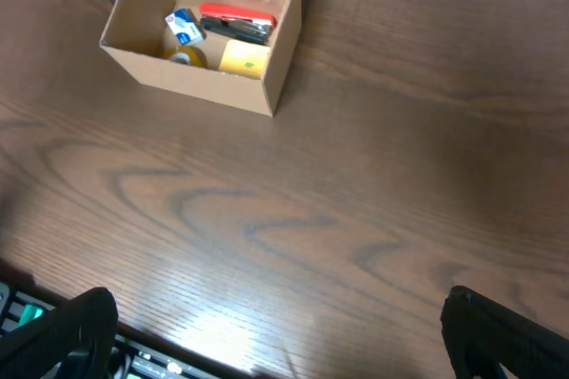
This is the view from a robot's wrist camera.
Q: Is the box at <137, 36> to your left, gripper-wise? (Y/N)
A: Y
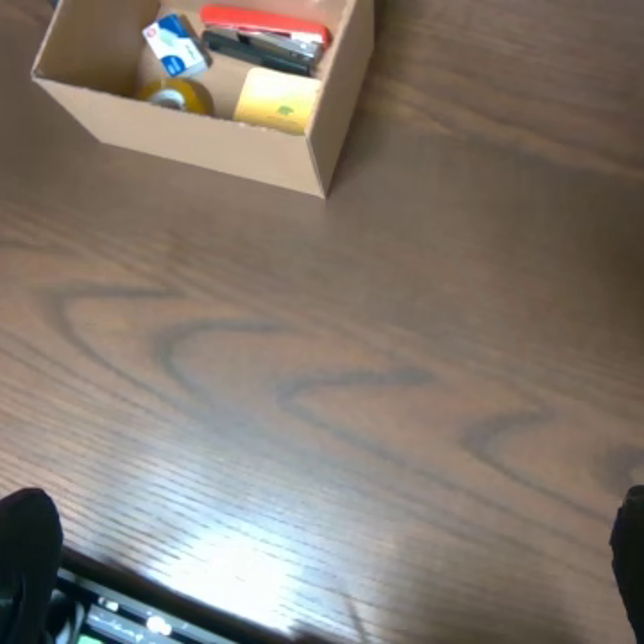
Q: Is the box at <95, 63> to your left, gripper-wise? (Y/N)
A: Y
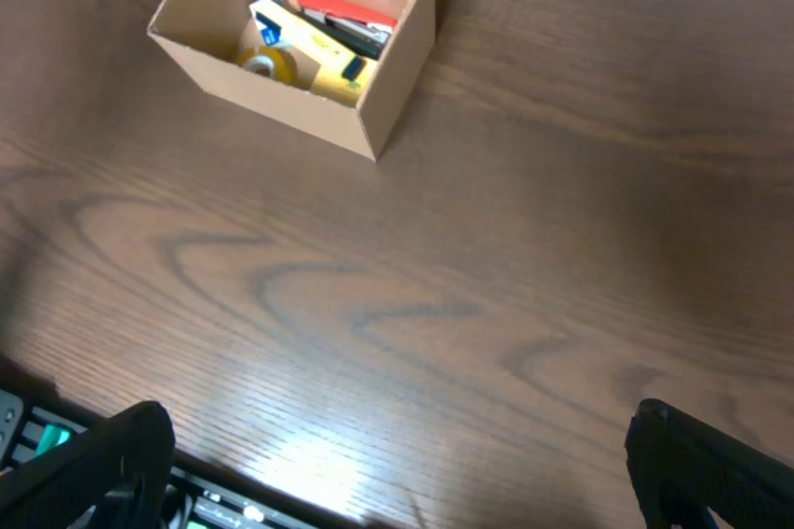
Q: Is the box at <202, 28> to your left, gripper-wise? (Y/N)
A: Y
